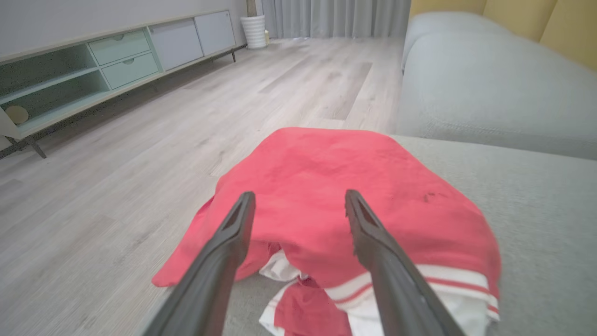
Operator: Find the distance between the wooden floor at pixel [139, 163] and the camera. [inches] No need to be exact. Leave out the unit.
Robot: 42
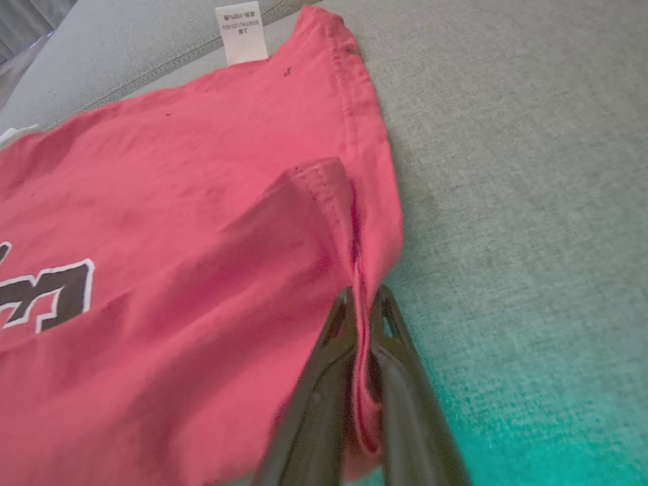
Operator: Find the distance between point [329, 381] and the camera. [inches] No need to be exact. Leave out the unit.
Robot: 3
